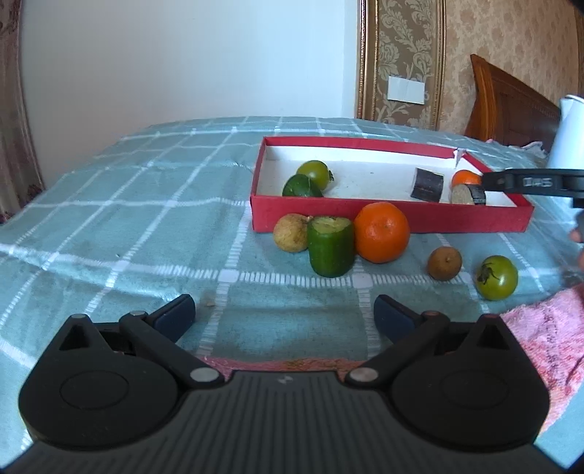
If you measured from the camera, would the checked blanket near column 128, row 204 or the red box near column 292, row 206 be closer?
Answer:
the red box
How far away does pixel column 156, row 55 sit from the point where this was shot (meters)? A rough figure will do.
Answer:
0.68 m
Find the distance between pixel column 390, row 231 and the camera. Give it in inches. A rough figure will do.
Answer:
7 in
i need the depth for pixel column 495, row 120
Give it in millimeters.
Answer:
879 mm
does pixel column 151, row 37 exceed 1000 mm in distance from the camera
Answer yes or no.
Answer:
no
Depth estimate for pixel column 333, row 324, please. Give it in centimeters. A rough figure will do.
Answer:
15 cm
